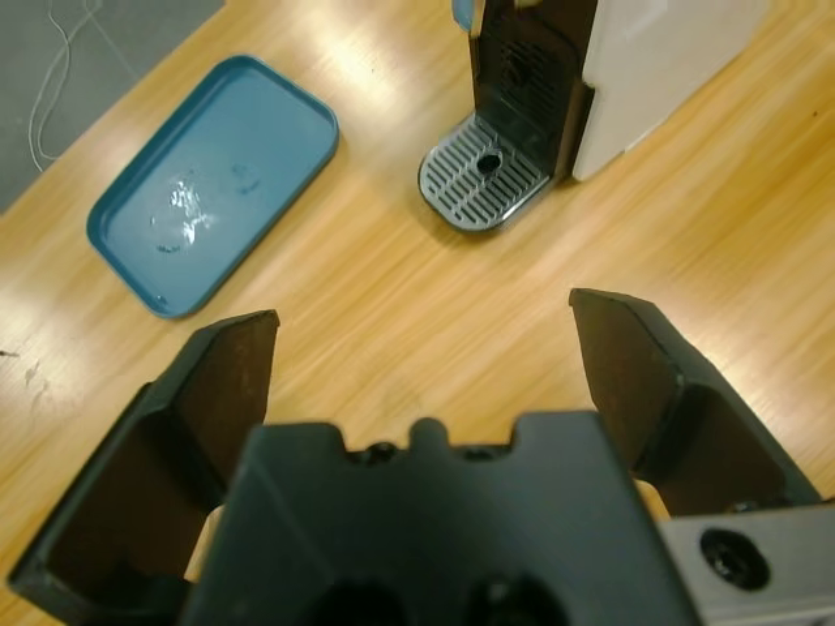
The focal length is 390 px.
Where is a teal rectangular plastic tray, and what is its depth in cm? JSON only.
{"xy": [210, 176], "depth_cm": 36.3}
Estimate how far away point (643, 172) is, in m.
0.292
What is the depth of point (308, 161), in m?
0.346
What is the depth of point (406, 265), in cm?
31.4
